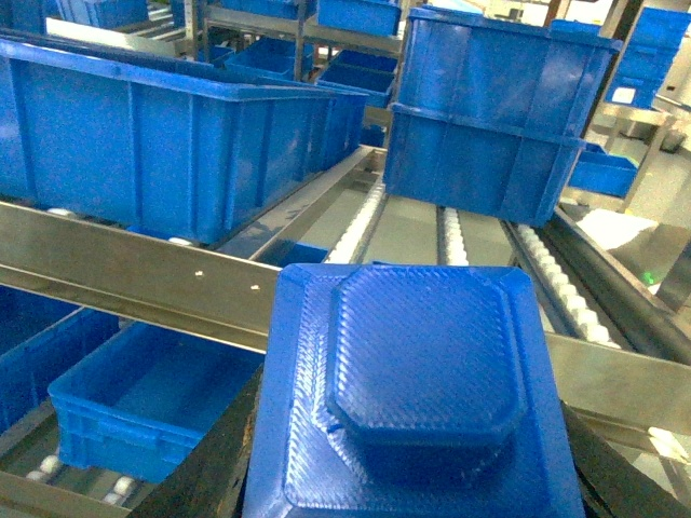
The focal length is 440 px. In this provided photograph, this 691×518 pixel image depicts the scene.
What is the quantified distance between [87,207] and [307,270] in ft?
1.648

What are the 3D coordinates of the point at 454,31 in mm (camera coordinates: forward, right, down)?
(729, 167, -401)

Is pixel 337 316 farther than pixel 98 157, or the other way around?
pixel 98 157

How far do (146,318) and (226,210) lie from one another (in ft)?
0.468

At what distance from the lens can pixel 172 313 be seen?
44.8 cm

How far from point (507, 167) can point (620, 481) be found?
0.803m

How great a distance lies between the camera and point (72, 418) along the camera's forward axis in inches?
27.88

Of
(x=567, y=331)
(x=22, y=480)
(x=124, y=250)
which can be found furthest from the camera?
(x=22, y=480)

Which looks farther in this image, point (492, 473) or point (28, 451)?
point (28, 451)

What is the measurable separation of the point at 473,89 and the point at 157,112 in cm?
54.7

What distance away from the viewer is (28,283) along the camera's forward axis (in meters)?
0.469

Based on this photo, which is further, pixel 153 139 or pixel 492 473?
pixel 153 139

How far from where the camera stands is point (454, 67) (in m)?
0.752

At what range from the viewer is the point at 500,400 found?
61mm

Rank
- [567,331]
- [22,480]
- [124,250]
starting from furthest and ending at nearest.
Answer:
[22,480]
[567,331]
[124,250]

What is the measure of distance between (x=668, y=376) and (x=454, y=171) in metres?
0.526

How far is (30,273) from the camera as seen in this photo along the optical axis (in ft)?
1.519

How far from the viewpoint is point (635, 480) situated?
6.3 cm

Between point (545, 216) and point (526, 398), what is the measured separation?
0.833m

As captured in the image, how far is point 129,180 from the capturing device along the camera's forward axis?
0.461 meters

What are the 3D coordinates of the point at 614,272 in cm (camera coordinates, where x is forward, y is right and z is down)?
(60.2, 36.1, 0.4)

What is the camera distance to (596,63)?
2.316ft

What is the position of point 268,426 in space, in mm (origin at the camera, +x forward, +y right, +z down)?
(65, -13, 23)
